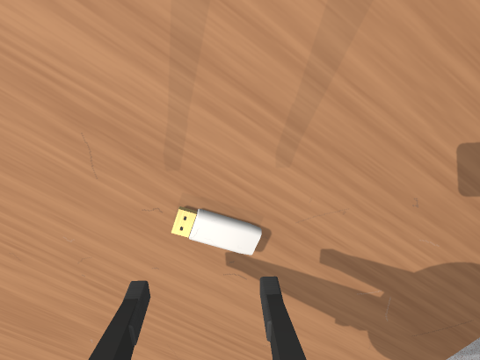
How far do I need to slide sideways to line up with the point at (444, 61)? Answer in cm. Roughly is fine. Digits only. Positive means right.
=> 9
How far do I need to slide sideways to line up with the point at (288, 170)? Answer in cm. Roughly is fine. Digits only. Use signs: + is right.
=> 4
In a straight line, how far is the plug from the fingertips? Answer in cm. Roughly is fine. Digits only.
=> 3
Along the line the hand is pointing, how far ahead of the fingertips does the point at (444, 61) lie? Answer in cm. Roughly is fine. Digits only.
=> 4
